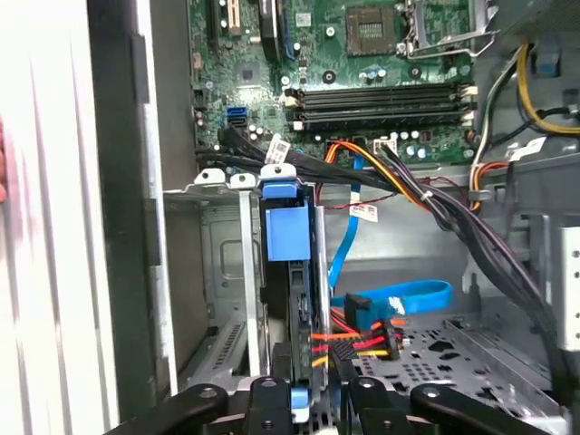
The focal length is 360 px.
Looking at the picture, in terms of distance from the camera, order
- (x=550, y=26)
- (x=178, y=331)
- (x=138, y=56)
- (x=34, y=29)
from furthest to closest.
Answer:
(x=34, y=29)
(x=550, y=26)
(x=178, y=331)
(x=138, y=56)

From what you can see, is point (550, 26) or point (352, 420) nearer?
point (352, 420)

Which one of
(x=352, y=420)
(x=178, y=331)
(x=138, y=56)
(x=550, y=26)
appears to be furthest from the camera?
(x=550, y=26)

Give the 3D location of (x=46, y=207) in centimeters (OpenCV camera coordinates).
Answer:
(-23.4, -1.4, 34.5)

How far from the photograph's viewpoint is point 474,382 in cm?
22.9

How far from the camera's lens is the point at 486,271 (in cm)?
21.8

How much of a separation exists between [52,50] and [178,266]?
0.850ft

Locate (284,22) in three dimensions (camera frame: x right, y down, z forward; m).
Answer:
(-0.003, -0.165, 0.296)

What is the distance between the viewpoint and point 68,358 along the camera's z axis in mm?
350

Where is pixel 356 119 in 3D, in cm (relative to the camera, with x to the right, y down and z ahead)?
(5.7, -8.5, 29.7)

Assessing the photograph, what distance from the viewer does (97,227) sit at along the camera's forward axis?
345mm

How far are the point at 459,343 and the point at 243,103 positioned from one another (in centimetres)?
27.2

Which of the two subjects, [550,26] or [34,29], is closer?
[550,26]

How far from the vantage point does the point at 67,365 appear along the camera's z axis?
1.149 ft

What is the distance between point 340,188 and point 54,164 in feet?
0.90

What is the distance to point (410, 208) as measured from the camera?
1.100 feet

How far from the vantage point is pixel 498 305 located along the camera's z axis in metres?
0.29

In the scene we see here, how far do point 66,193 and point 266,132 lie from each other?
0.20 metres

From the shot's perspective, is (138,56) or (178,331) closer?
(138,56)

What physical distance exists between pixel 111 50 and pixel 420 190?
8.21 inches

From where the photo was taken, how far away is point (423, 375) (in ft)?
0.80

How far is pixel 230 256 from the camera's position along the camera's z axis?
33.7cm

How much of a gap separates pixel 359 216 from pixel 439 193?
0.199 ft
